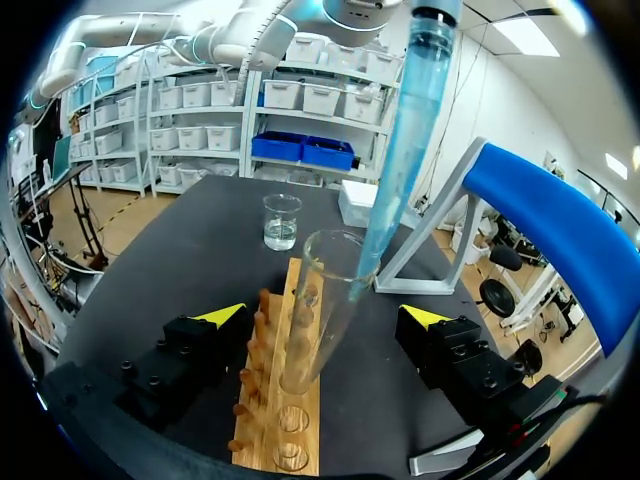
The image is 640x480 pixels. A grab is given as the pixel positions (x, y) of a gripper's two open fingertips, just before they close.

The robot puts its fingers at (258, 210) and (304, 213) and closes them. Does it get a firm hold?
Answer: Yes

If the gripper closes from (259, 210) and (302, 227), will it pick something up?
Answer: Yes

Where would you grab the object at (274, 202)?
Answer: [[257, 215], [305, 219]]

